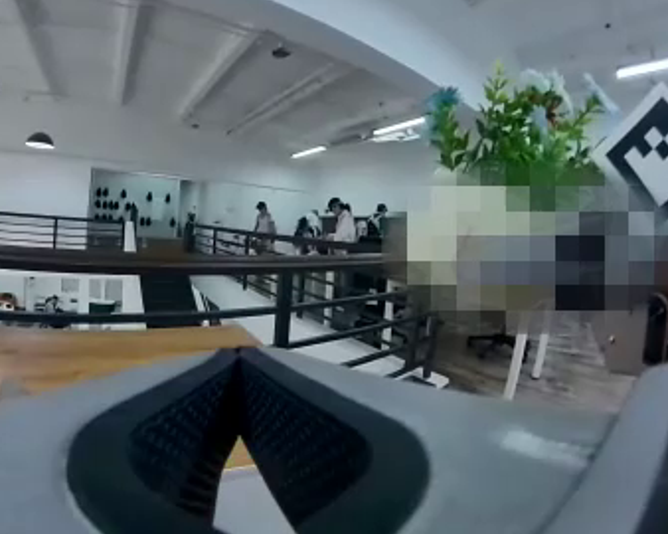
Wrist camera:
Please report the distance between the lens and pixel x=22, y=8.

About 1.38 m.

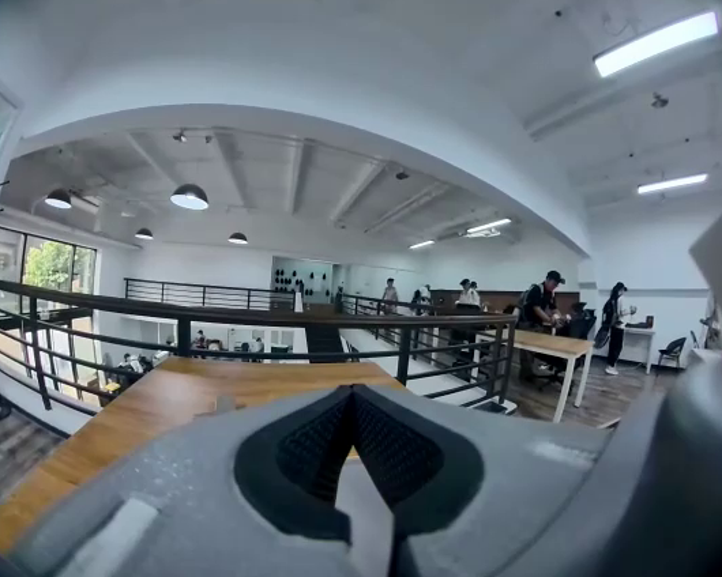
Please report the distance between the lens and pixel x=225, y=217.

About 5.70 m.

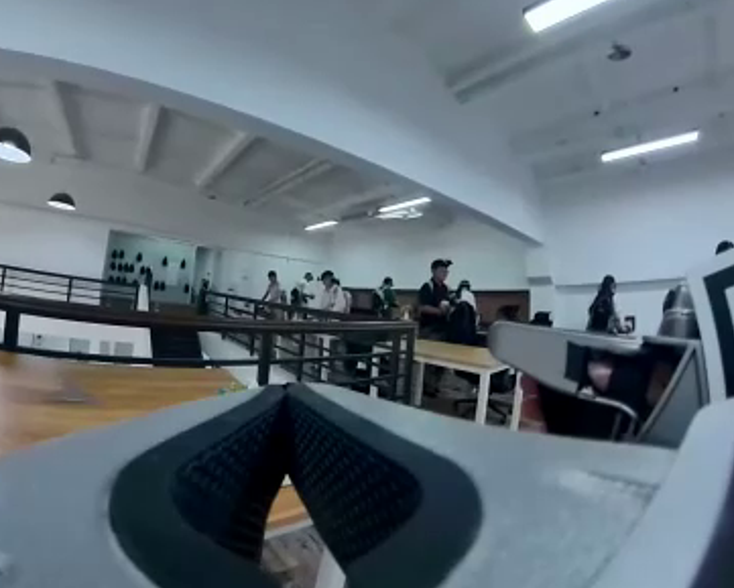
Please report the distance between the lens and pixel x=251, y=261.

About 7.26 m.

